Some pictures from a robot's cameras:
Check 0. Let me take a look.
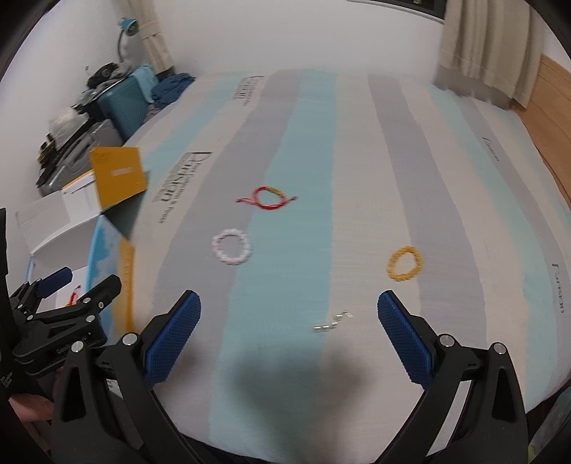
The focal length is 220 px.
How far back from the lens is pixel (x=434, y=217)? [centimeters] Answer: The camera sees pixel (x=434, y=217) at a depth of 37.4 cm.
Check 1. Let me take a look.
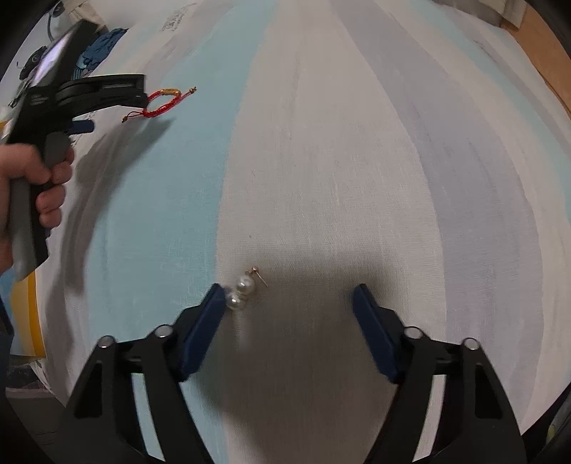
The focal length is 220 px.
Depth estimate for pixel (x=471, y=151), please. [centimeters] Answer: By my estimate, pixel (x=471, y=151) is 14.9 cm from the camera.
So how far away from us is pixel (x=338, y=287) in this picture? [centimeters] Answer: Pixel (x=338, y=287) sits 12.3 cm from the camera.
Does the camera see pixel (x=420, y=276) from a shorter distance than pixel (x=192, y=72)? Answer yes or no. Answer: yes
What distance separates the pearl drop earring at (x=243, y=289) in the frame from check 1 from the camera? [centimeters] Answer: From where the picture was taken, the pearl drop earring at (x=243, y=289) in the frame from check 1 is about 12.5 cm away.
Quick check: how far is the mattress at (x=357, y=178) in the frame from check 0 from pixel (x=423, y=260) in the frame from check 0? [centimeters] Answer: Straight-line distance, the mattress at (x=357, y=178) in the frame from check 0 to pixel (x=423, y=260) in the frame from check 0: 22.4 cm.
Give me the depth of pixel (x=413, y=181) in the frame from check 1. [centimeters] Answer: Pixel (x=413, y=181) in the frame from check 1 sits 14.2 cm from the camera.
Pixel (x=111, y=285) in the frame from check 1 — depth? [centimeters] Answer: From where the picture was taken, pixel (x=111, y=285) in the frame from check 1 is about 13.3 cm away.
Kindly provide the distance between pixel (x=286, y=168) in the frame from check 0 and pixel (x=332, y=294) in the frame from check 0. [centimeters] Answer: A string stretched from pixel (x=286, y=168) in the frame from check 0 to pixel (x=332, y=294) in the frame from check 0 would measure 29.9 cm.
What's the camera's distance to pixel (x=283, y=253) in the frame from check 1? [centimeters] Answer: The depth of pixel (x=283, y=253) in the frame from check 1 is 13.2 cm.
